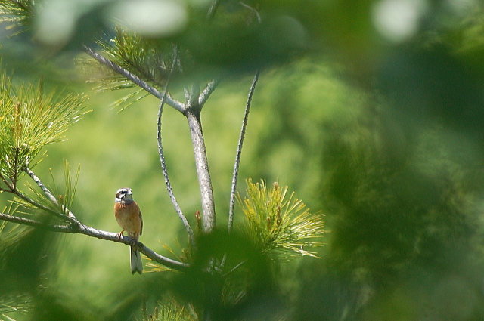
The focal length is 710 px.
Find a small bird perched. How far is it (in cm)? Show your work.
Pixel: (129, 223)
Endpoints: (122, 188), (140, 273)
Size in the image = sqrt((140 - 122)**2 + (273 - 188)**2) = 87 px
Real size ~ 17.4 cm
Distance from the camera = focal length * real size / size in the image = 710 * 17.4 / 87 = 142.0 cm
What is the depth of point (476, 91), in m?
0.461
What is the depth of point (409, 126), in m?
0.470
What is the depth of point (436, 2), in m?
0.458
